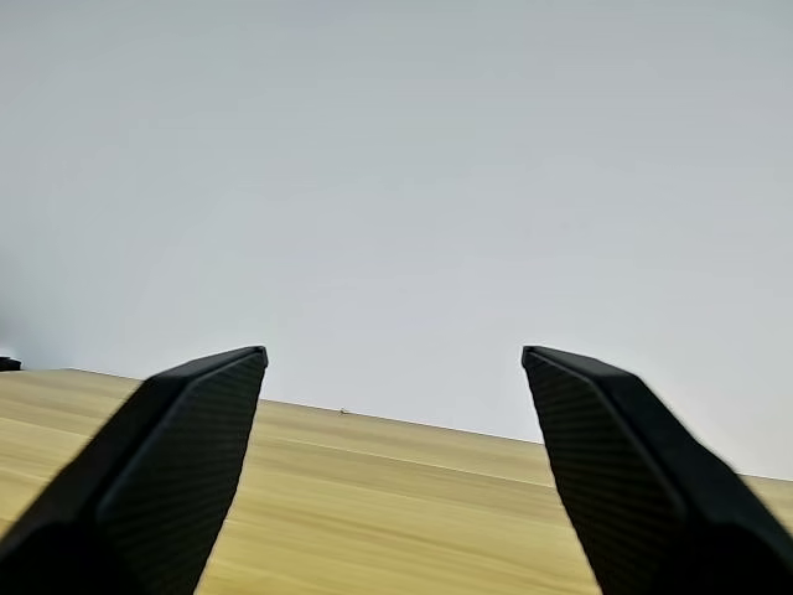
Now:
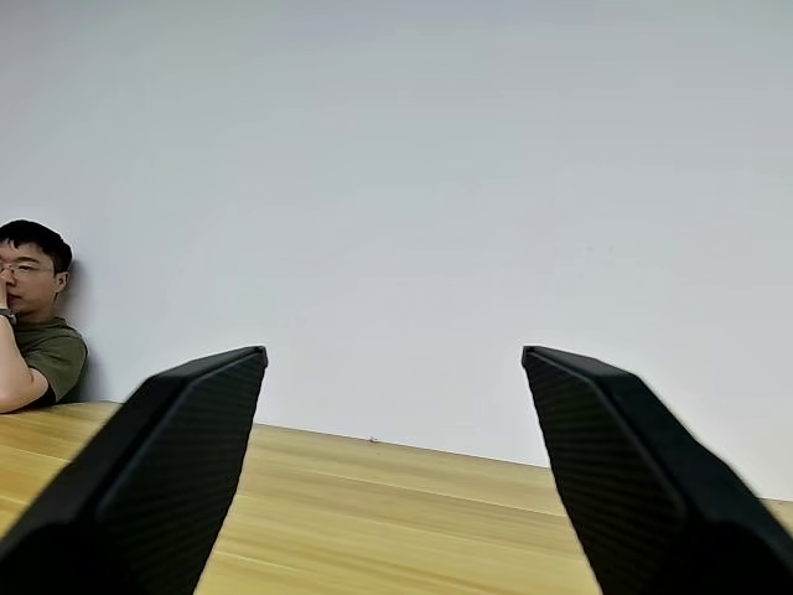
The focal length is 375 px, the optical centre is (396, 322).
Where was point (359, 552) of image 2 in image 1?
[314, 509]
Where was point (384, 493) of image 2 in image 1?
[346, 458]
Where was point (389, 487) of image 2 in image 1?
[352, 453]
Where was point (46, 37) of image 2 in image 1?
out of view
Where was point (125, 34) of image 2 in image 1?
out of view
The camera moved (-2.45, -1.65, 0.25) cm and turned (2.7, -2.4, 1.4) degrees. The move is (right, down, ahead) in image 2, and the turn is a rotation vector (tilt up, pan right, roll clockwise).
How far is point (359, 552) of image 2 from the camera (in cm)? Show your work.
Same point in image 1: (314, 509)
Lens distortion: small
With the camera's turn undone = (314, 509) rotated by (-2.7, 2.4, -1.4) degrees = (333, 532)
Shift in x = 333 − 359 = -26 px
Pixels from centre = 333 − 396 = -63 px
Depth = (focal length × move right − pixels from centre × move ahead) / shift = (375 × (-2.45) − (-63) × 0.25) / (-26) = (-918.75 − (-15.75)) / (-26) = -903 / (-26) = 34.7 cm
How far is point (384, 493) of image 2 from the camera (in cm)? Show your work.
Same point in image 1: (346, 458)
Lens distortion: small
With the camera's turn undone = (346, 458) rotated by (-2.7, 2.4, -1.4) degrees = (365, 479)
Shift in x = 365 − 384 = -19 px
Pixels from centre = 365 − 396 = -31 px
Depth = (focal length × move right − pixels from centre × move ahead) / shift = (375 × (-2.45) − (-31) × 0.25) / (-19) = (-918.75 − (-7.75)) / (-19) = -911 / (-19) = 47.9 cm
